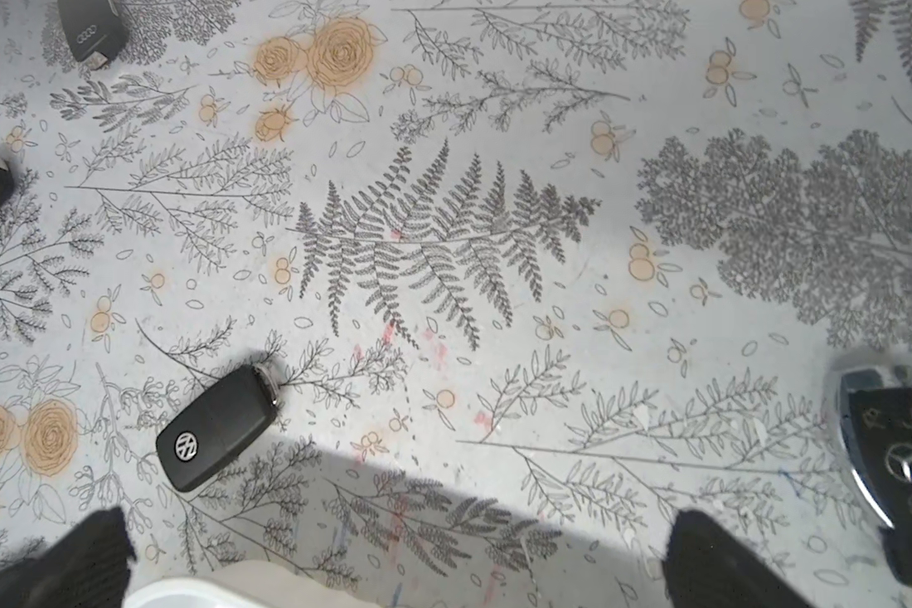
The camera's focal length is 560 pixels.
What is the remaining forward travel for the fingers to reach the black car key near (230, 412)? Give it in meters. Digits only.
0.148
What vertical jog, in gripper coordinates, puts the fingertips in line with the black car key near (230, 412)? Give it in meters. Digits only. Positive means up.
-0.116
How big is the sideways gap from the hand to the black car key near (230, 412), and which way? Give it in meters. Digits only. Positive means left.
0.085
